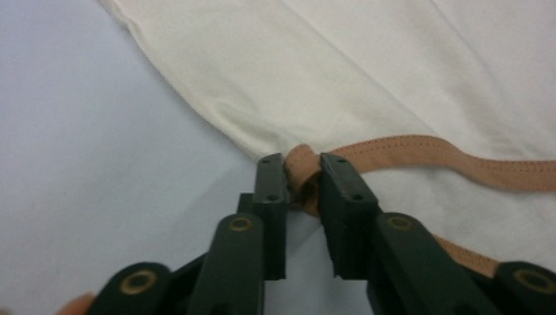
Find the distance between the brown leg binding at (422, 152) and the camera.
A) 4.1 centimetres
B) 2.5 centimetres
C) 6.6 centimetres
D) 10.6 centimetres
D)

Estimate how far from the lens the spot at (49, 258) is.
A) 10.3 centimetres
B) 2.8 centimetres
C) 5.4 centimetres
A)

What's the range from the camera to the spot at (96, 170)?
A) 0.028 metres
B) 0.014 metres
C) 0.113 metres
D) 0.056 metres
C)

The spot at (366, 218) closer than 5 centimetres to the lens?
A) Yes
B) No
B)

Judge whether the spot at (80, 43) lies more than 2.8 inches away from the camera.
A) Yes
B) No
A)

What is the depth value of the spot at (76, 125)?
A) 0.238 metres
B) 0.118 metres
B)

